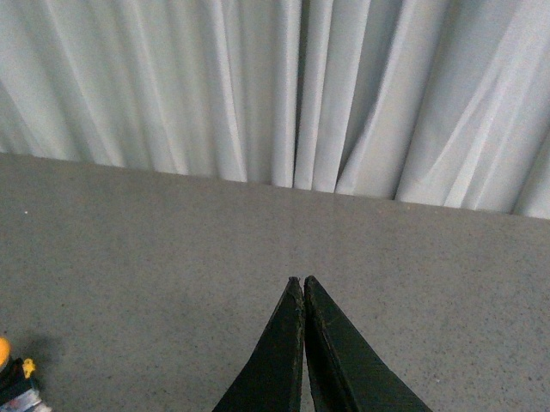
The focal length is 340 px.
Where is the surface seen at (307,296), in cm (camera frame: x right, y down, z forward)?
(0.8, 2.2, 8.8)

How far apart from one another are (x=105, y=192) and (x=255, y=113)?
0.979 feet

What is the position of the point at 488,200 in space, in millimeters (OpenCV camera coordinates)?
(348, -16, 555)

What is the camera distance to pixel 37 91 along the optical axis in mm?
633

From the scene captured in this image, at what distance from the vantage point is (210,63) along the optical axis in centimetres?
51.7

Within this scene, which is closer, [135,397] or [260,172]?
[135,397]

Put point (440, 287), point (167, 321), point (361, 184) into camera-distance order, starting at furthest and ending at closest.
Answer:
1. point (361, 184)
2. point (440, 287)
3. point (167, 321)

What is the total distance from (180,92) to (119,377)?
443 millimetres

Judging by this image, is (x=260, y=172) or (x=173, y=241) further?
(x=260, y=172)

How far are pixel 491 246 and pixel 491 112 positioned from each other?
0.18 m

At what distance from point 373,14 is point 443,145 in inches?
7.93

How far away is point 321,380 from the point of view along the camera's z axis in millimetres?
76

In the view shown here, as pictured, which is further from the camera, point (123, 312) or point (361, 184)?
point (361, 184)

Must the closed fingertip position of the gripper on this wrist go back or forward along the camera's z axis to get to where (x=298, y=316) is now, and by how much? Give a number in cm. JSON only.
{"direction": "back", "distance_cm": 2.1}

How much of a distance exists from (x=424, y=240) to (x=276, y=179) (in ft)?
0.88

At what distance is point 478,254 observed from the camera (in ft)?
1.52

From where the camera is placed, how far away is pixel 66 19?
20.83 inches

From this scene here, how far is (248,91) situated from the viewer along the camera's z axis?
0.55 m

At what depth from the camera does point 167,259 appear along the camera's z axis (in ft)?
1.50

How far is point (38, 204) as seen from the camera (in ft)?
1.86

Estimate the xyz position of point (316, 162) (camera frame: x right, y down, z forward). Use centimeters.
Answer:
(6.9, -7.9, 56.9)

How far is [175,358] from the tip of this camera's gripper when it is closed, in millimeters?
291

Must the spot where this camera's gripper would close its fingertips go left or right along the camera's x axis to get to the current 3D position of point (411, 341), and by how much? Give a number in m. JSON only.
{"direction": "right", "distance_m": 0.134}

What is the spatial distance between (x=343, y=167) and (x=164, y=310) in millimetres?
353

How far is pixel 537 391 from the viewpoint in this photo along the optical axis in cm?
31.1

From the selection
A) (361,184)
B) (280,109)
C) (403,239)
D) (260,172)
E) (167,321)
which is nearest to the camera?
(167,321)

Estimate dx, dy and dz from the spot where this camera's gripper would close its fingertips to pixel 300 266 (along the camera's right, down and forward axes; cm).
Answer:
(2.5, 5.1, 34.9)
